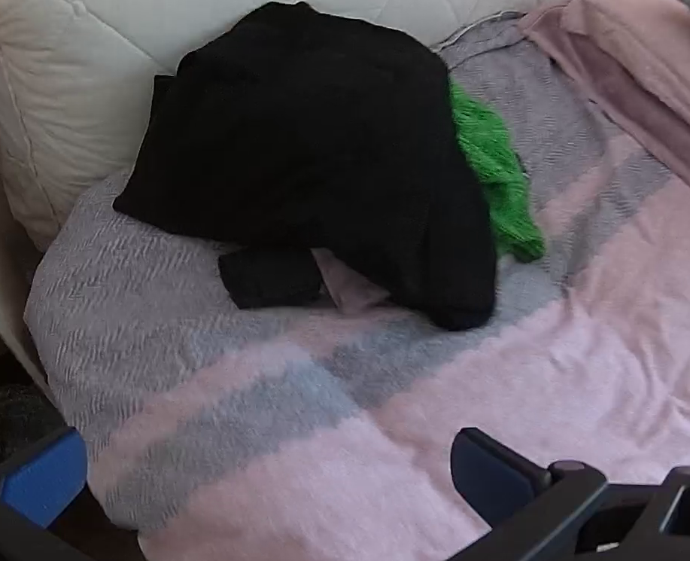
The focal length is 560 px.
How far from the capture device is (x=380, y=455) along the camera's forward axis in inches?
16.27

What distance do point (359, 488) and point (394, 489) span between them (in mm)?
27

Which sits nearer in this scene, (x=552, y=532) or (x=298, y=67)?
(x=552, y=532)

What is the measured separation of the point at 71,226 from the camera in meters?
0.519

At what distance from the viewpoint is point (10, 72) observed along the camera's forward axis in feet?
1.556

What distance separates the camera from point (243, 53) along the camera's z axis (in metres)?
0.493

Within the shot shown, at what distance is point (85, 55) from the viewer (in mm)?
489

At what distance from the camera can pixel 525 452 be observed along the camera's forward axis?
1.405 feet

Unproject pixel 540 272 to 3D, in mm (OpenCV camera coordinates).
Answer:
(197, -10, 546)

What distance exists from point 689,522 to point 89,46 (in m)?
0.580

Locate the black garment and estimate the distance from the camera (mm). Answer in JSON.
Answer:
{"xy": [316, 157], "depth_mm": 464}

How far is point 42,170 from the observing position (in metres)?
0.545

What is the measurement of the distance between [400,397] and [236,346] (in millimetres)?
138

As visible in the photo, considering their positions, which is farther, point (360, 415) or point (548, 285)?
point (548, 285)

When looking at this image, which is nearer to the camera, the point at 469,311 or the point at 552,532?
the point at 552,532

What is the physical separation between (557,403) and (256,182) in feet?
1.055

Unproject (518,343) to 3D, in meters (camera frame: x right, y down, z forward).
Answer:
(0.156, 0.054, 0.490)

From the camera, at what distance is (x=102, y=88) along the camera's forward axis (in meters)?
0.515
